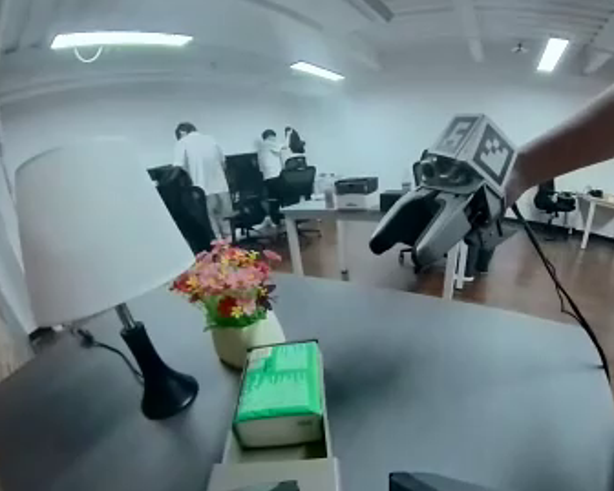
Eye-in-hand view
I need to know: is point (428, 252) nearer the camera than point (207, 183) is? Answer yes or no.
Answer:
yes
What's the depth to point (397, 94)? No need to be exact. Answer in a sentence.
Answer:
It's roughly 426 centimetres from the lens.
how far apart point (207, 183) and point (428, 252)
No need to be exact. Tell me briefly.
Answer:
Around 276 centimetres.
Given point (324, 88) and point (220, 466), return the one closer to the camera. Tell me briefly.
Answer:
Looks like point (220, 466).
